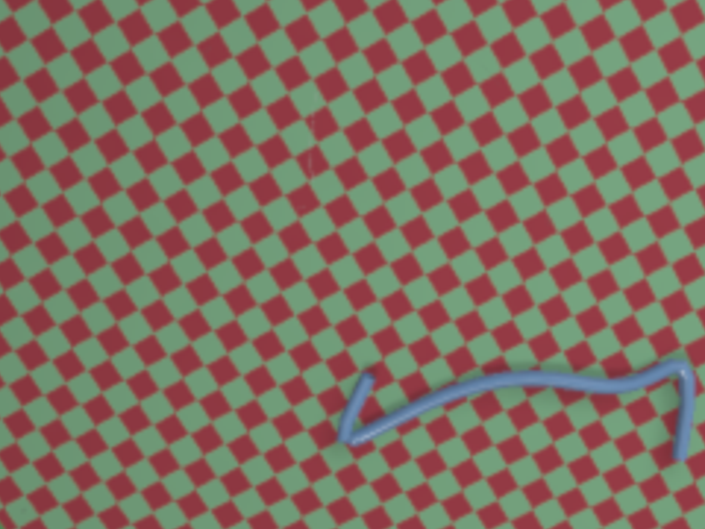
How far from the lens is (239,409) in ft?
0.990

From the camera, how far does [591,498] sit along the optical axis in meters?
0.289

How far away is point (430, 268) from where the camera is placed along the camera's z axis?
0.284 metres

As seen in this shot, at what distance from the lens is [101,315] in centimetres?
30.3

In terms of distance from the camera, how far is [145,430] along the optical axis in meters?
0.308

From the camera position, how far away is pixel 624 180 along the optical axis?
0.887 ft

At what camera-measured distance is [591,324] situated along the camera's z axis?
27.9 cm

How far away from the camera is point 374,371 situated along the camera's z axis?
293 mm
